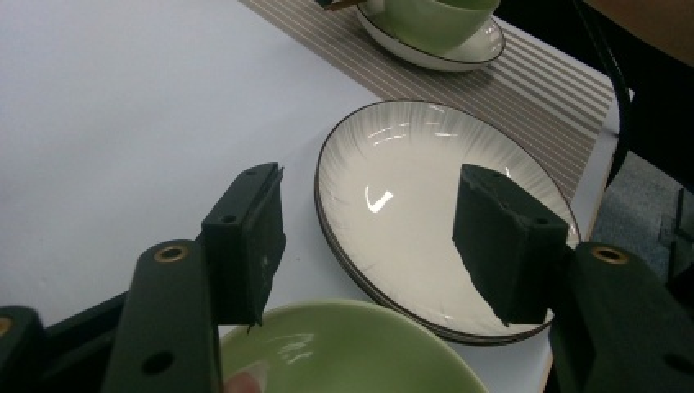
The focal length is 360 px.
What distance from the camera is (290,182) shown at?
0.26 metres

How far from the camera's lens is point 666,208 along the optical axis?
1478 millimetres

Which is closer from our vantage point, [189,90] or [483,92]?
[189,90]

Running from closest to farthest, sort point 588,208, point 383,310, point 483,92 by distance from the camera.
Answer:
point 383,310 → point 588,208 → point 483,92

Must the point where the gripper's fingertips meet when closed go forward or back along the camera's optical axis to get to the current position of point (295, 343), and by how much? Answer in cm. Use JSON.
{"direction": "forward", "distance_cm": 1.8}

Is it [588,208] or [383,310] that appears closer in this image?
[383,310]

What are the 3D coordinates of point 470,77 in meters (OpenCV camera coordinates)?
(0.138, -0.132, 0.395)

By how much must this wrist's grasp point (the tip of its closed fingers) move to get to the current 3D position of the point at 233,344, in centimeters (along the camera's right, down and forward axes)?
(-4.6, 4.6, 0.2)

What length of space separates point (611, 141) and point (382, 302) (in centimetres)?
36.5

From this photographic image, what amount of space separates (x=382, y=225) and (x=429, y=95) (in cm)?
17.9

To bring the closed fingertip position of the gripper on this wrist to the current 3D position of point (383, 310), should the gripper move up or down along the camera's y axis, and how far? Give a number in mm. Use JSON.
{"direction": "down", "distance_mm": 41}

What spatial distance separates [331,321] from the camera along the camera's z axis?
13.1 cm

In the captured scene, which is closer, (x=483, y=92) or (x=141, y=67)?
(x=141, y=67)

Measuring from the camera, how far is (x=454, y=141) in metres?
0.29

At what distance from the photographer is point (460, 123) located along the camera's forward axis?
0.29 m

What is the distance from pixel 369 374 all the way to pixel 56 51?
334mm

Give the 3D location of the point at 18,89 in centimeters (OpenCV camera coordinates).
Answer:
(-23.3, -7.6, 25.1)

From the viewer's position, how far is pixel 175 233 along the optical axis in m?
0.21

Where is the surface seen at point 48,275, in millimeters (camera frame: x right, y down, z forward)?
(-157, 42, 185)

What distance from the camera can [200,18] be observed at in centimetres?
34.8

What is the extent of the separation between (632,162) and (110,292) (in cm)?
203.3

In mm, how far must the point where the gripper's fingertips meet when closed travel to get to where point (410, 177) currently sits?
163

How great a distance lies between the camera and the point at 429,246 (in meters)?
0.24

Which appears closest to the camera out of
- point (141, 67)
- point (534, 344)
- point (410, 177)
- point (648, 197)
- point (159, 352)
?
point (159, 352)

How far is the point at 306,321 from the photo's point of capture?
128mm

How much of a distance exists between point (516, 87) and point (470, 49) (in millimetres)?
68

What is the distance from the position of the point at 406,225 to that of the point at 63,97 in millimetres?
264
